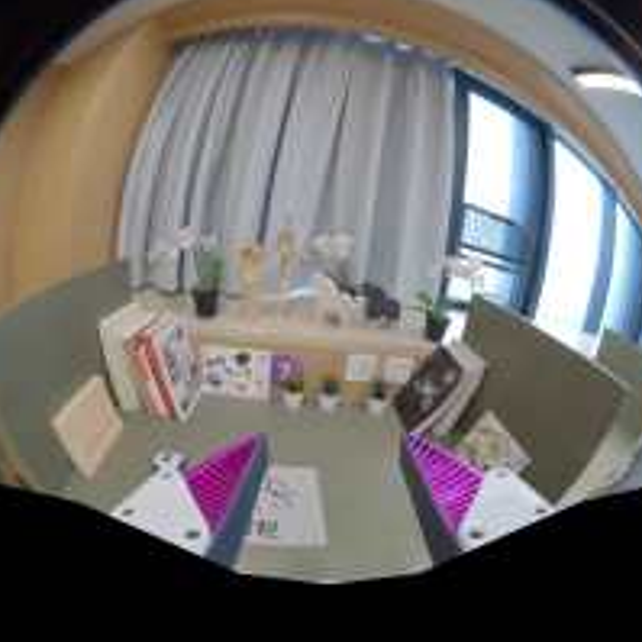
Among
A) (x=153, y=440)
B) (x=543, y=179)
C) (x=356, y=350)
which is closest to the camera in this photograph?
(x=153, y=440)

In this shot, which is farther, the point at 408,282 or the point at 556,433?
the point at 408,282

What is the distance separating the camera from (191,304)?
925 mm

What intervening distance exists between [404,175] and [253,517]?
1.215 m

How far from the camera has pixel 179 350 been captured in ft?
2.299

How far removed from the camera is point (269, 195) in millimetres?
1028

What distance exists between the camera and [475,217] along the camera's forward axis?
118.9 cm

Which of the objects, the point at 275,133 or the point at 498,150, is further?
the point at 498,150

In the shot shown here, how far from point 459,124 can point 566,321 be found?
4.242 ft

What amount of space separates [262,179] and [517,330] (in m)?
0.984

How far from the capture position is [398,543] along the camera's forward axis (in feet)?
1.298

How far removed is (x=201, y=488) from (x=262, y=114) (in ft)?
3.806

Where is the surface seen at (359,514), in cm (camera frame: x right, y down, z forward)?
(7.5, 39.0, 46.8)

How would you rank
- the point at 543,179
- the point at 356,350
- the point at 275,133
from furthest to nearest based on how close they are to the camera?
1. the point at 543,179
2. the point at 275,133
3. the point at 356,350

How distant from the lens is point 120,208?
0.892 metres

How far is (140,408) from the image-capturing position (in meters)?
0.661

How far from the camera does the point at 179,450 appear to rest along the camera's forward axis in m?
0.563

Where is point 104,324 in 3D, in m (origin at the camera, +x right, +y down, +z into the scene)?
(-0.552, 0.004, 0.559)

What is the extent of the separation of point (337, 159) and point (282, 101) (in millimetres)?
352

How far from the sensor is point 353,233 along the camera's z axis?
105.4 cm

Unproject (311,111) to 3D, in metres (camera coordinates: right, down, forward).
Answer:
(-0.048, -0.867, 0.925)

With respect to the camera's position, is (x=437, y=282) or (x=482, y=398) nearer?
(x=482, y=398)

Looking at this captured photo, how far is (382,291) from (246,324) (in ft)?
1.360
